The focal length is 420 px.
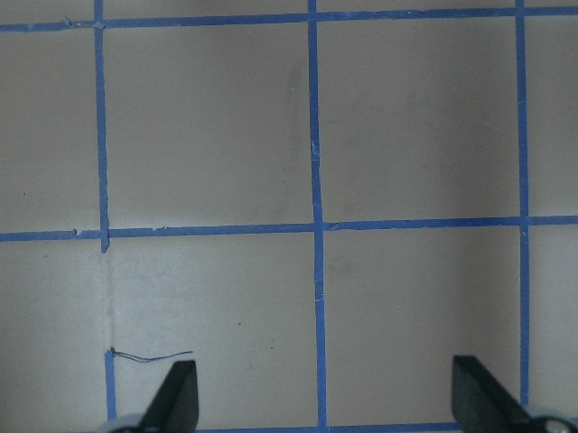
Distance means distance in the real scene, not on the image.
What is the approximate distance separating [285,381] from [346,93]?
34.2 centimetres

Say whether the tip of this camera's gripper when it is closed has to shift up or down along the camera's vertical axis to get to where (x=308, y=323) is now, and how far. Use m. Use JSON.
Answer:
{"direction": "down", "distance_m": 0.067}

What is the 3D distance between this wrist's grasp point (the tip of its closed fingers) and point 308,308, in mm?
334

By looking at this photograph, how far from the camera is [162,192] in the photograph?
0.48 metres

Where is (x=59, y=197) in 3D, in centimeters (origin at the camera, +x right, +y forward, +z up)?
(-26.8, 48.5, 2.3)

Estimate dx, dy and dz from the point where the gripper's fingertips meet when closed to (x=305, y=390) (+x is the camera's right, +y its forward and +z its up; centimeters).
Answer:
(0.6, 33.3, -14.6)

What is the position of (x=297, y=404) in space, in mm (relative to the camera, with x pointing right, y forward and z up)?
(8, 494, -221)

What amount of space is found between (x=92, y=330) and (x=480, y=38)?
561 mm

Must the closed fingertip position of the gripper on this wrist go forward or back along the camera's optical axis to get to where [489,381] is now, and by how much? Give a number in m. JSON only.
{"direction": "back", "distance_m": 0.035}

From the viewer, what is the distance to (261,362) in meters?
0.49

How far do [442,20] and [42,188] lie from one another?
49.9 centimetres

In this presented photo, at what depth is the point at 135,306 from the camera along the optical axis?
19.27 inches

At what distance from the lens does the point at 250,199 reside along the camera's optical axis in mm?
486

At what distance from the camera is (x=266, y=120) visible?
482 mm

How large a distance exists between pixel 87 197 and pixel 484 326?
48.6 centimetres

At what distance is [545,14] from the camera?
0.48 metres

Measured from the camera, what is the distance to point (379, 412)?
0.49m

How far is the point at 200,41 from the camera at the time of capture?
0.48 metres

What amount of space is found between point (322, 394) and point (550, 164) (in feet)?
1.24

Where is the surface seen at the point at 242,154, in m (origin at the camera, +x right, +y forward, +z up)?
(-0.056, 0.484, 0.071)

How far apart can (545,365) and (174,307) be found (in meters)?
0.44

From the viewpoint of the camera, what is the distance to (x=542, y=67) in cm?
48.1
